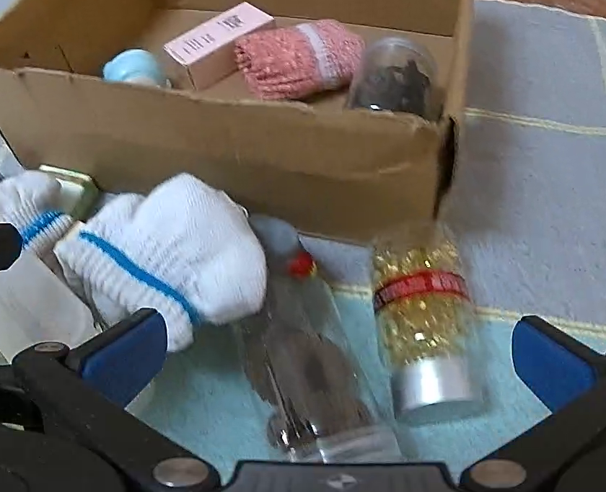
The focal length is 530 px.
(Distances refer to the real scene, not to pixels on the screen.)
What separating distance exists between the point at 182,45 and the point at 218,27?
0.031 meters

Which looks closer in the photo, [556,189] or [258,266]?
[258,266]

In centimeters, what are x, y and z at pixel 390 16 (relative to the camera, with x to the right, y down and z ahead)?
(6.7, -17.8, 38.6)

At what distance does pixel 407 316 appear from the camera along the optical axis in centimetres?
22.7

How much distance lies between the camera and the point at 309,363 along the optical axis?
22.1 centimetres

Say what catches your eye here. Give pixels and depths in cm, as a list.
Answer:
- open cardboard box (244, 146): 23.7 cm

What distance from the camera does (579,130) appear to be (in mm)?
323

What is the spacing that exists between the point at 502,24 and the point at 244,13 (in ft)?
0.695

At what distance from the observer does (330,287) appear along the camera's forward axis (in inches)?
11.01

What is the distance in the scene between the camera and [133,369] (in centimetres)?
11.2

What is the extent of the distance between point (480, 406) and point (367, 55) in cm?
21.2

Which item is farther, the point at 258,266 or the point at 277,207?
the point at 277,207

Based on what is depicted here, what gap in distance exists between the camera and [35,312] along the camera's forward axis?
7.77 inches

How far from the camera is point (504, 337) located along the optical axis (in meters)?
0.253

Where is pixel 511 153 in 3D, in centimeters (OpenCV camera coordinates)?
(13.2, -5.8, 31.9)

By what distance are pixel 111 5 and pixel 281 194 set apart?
253 mm

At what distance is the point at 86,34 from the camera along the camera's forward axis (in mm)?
367

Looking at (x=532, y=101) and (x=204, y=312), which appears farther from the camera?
(x=532, y=101)
